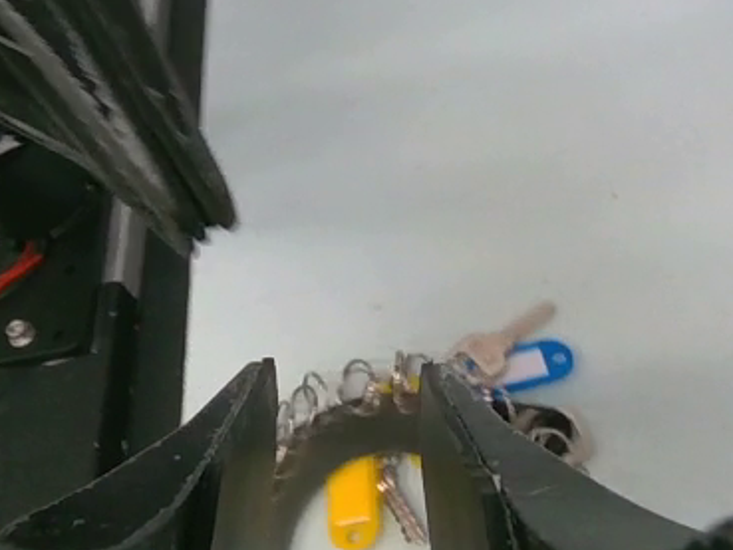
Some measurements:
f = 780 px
> Report the depth value at pixel column 366, row 82.
45.2 cm
> Is pixel column 604, row 237 nearer to the camera than pixel column 547, row 477, or the other way round?
pixel column 547, row 477
> Where along the depth axis is pixel column 712, row 386, counting from the camera?
30.9 cm
> What's the distance to pixel column 2, row 104 from the camera position?
14.5 cm
